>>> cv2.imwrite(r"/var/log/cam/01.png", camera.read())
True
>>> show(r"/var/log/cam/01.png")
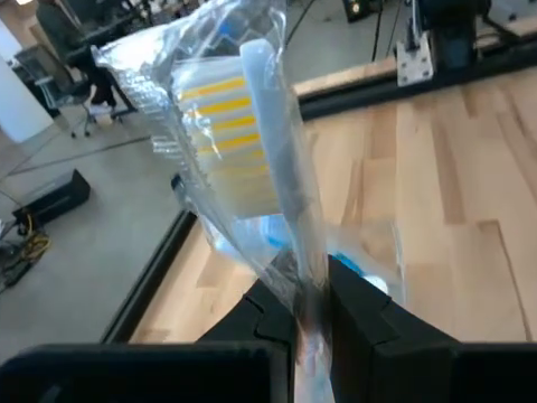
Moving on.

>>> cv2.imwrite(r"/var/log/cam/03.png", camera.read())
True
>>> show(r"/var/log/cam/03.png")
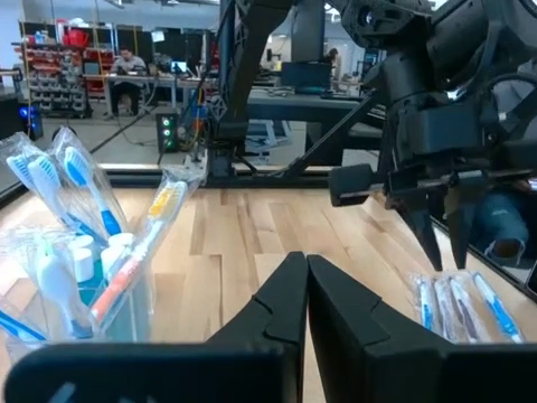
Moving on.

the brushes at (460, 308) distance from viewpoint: 39.0cm
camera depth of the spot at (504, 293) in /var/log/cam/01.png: 27.7cm
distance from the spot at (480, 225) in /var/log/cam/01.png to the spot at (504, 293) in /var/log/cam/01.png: 7.6cm
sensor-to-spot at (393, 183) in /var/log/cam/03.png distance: 31.1cm
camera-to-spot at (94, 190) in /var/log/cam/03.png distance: 28.9cm
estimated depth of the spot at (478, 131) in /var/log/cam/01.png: 43.7cm
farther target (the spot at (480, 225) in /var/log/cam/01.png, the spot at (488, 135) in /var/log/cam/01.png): the spot at (488, 135) in /var/log/cam/01.png
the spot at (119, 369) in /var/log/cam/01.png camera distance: 3.5cm
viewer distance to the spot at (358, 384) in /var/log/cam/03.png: 6.1cm
